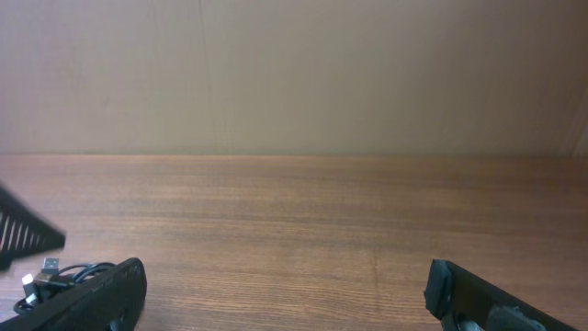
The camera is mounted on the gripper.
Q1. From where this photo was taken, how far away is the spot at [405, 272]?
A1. 33.2 cm

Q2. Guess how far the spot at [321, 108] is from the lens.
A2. 59.6 cm

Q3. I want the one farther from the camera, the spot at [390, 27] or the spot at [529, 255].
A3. the spot at [390, 27]

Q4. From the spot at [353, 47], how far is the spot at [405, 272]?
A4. 39.4 cm

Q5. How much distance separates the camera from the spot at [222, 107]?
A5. 61.1 cm

